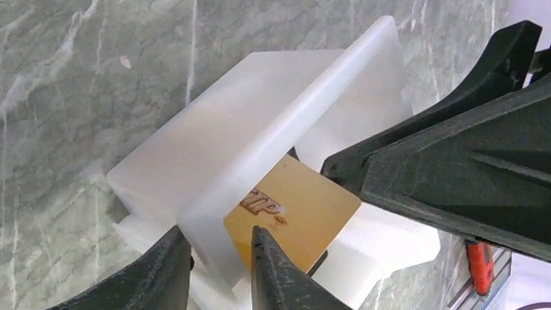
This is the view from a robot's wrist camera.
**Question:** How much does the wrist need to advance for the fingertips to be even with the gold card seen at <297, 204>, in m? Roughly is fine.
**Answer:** 0.02 m

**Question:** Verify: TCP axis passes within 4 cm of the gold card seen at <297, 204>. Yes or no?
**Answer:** yes

